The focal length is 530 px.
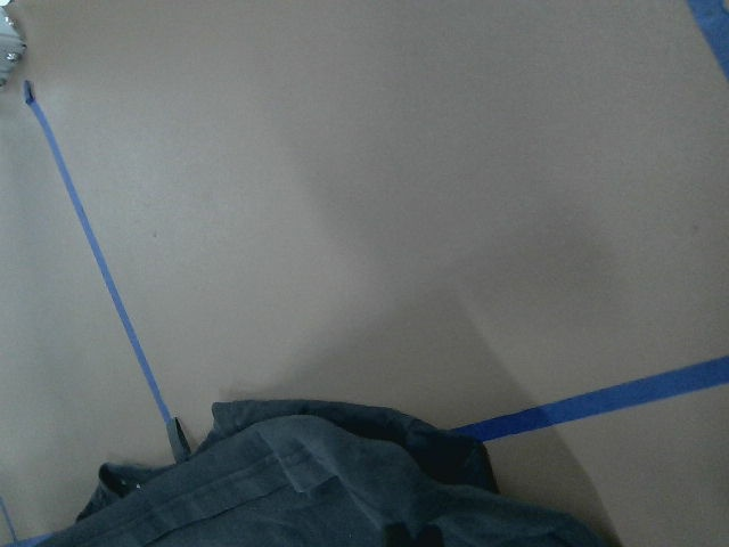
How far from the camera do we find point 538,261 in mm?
225

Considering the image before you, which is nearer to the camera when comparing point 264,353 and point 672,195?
point 672,195

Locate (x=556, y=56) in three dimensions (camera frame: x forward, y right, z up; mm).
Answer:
(208, 75, 85)

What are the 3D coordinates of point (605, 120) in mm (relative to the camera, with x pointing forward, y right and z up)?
(202, 92, 58)

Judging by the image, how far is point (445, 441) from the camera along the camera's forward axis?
0.850 feet

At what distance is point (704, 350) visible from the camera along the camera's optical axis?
0.648 feet

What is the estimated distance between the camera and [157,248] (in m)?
0.366

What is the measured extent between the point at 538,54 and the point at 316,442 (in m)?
0.201

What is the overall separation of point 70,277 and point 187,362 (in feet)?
0.496

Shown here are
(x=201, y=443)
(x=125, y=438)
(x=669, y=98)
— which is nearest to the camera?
(x=669, y=98)

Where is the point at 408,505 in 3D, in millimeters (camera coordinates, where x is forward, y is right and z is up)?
(192, 15, -85)

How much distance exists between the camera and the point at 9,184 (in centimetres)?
47.0

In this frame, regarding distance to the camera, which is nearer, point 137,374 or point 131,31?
point 131,31

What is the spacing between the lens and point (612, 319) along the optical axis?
0.699ft

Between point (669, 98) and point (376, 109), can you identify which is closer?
point (669, 98)

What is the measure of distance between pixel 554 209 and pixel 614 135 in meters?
0.036

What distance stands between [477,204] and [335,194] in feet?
0.258

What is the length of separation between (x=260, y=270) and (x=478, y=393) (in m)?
0.146

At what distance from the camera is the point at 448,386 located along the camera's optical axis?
0.851 ft

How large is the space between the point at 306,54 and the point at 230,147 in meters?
0.075

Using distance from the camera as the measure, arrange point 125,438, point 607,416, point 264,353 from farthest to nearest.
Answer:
point 125,438 > point 264,353 > point 607,416

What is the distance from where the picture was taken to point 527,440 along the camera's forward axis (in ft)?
0.790

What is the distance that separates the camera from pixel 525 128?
21.9 cm
